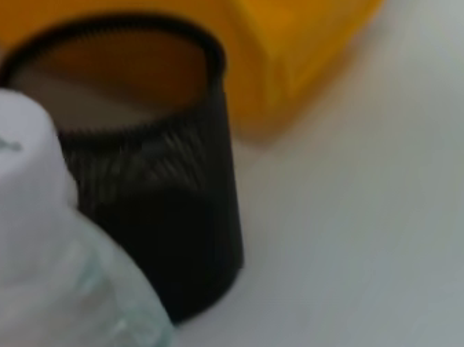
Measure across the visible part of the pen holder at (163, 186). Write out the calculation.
Real size ≈ 11.8 cm
Edge pixels: (76, 20), (243, 258)
Size in the image = √((243 − 76)² + (258 − 20)²) = 291 px
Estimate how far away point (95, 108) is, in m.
0.349
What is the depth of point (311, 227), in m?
0.381
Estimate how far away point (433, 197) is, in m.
0.395
